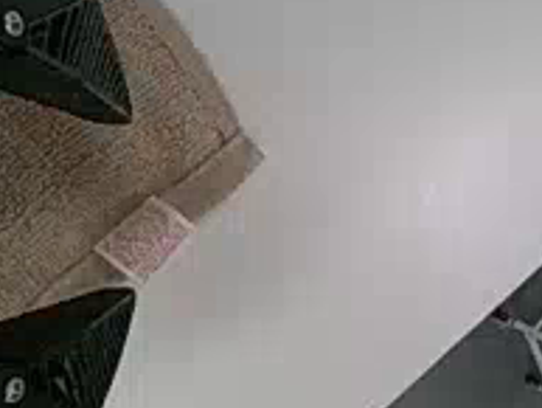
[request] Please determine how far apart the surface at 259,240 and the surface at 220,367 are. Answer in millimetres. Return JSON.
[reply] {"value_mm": 55}
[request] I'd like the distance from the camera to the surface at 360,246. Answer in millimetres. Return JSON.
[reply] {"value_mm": 273}
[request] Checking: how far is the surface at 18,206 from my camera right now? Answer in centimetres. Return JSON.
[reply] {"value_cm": 21.7}
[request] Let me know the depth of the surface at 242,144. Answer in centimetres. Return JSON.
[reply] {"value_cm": 24.3}
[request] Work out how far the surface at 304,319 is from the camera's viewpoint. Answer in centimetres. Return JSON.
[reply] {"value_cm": 26.9}
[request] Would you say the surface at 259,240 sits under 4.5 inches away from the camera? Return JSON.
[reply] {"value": false}
